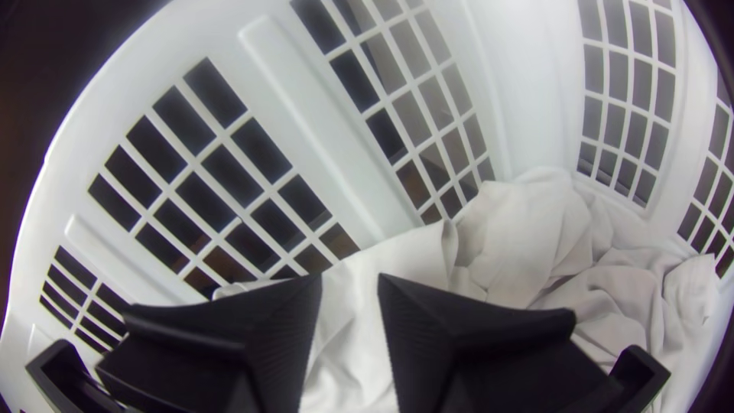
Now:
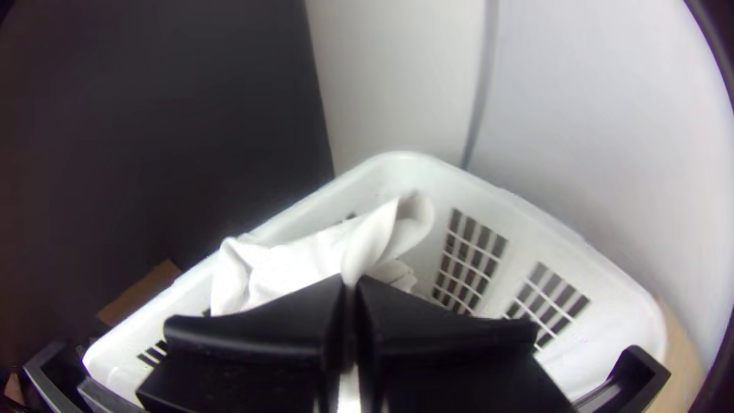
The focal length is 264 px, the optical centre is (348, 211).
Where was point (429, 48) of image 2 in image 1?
out of view
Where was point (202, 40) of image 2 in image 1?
out of view
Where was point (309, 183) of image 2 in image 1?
hidden
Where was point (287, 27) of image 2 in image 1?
out of view
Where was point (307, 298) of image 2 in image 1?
on the gripper
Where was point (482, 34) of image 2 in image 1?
out of view
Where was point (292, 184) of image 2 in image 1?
hidden
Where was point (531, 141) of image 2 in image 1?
out of view
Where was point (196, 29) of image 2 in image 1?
out of view
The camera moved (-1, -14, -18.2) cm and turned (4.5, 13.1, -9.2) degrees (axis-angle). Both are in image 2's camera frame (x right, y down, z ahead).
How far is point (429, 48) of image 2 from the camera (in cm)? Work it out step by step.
In image 1: out of view, so can't triangulate
Depth by eye ≈ 43.3 cm
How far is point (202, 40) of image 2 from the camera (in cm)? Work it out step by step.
In image 1: out of view, so can't triangulate
Depth by eye ≈ 42.9 cm
